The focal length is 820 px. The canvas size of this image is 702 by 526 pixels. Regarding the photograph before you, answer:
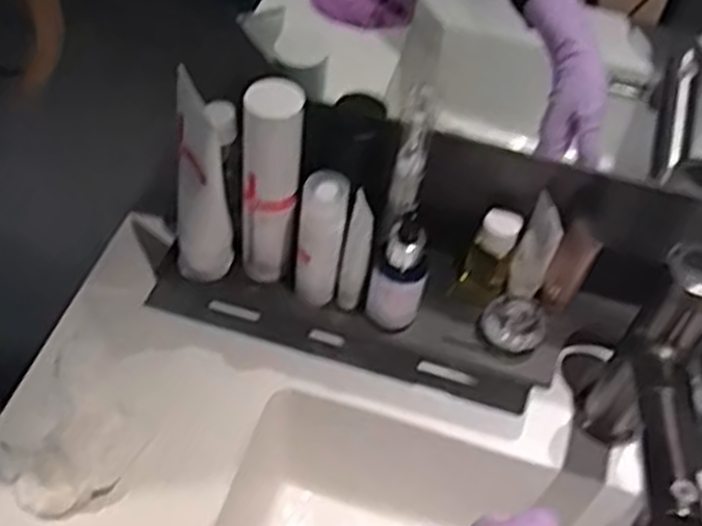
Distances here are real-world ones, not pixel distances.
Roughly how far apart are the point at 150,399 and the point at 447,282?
240 mm

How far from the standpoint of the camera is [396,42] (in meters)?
0.961

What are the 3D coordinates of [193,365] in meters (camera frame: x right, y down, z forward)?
(-0.122, 0.079, 0.636)

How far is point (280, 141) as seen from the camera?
0.524 m

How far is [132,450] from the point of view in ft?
1.895

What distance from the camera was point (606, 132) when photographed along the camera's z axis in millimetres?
975

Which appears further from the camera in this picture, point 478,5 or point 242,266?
point 478,5

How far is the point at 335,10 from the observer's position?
0.940 metres

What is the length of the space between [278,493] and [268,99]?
340 mm

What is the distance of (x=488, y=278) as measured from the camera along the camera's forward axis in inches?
24.26

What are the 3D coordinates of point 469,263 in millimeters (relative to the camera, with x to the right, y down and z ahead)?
(89, 0, 620)

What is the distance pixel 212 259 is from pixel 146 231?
0.135 meters

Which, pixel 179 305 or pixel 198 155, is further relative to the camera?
pixel 179 305

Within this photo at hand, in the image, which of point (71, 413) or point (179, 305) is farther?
point (179, 305)

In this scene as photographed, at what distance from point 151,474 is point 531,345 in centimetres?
28.4

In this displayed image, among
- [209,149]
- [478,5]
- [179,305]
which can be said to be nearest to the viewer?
[209,149]

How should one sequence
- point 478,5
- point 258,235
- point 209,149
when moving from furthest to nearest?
point 478,5, point 258,235, point 209,149

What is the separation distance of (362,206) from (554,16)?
316 millimetres

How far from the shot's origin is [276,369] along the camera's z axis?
2.073 ft

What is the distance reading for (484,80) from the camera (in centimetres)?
96.7

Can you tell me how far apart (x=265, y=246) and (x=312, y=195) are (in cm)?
6.5

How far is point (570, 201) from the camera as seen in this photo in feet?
1.914

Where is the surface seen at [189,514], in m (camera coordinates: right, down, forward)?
(-0.108, 0.168, 0.549)
